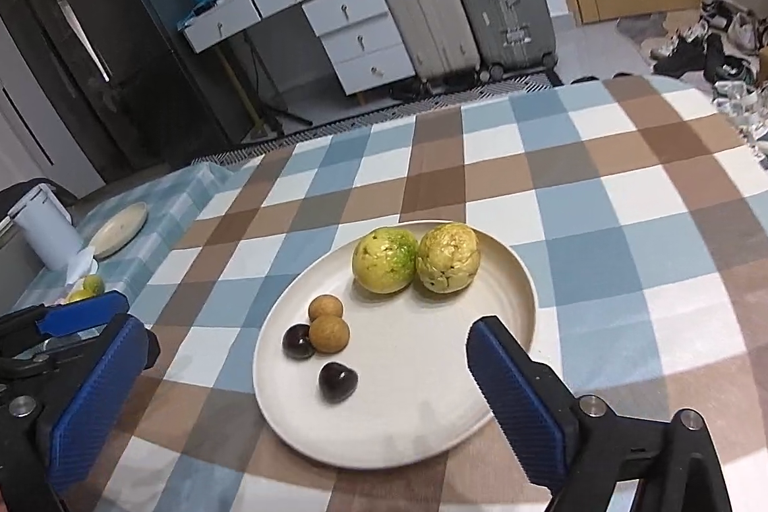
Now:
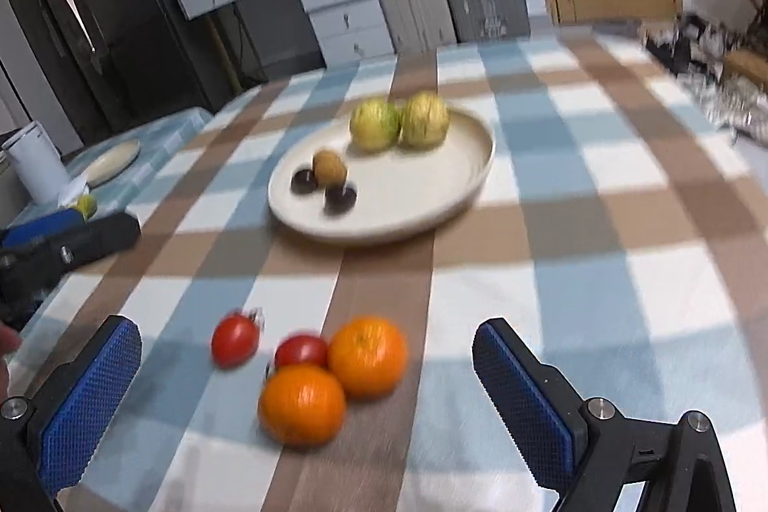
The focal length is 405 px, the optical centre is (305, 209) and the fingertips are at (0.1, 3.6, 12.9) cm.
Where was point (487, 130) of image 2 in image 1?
[523, 267]
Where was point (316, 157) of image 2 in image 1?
[312, 309]
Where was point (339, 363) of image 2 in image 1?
out of view
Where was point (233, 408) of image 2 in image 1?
out of view
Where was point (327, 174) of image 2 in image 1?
[324, 341]
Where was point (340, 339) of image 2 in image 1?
out of view
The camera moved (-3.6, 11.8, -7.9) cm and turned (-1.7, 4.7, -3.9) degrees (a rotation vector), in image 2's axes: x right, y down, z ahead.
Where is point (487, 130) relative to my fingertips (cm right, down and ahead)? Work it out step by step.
Match in image 1: (523, 267)
Lens distortion: too large to triangulate
Depth ≈ 31.8 cm
Right of the camera ≈ 15.6 cm
Down from the camera ≈ -6.8 cm
From the fingertips = (right, down, depth) - fingertips = (15.6, -6.8, 31.8) - (0.1, 3.6, 12.9) = (15.5, -10.4, 18.9) cm
Between the fingers? no
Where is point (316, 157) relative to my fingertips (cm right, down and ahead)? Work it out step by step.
Match in image 1: (312, 309)
Lens distortion: small
Without the rotation = (312, 309) rotated by (1.7, -4.7, 3.9) degrees = (272, 296)
Disparity in y = 296 - 157 = 139 px
Pixels from centre = 296 - 209 = 87 px
Depth = (focal length · move down - pixels from centre · move ahead) / disparity = (405 · 11.8 - 87 · (-7.9)) / 139 = (4779 - (-687.3)) / 139 = 5466.3 / 139 = 39.3 cm
Right of the camera = (x - centre x) · depth / focal length = (316 - 305) · 39.3 / 405 = 1.1 cm
Down from the camera = (y - centre y) · depth / focal length = (157 - 209) · 39.3 / 405 = -5.0 cm
From the fingertips = (right, down, depth) - fingertips = (1.1, -5.0, 39.3) - (0.1, 3.6, 12.9) = (1.0, -8.6, 26.4) cm
Between the fingers? no
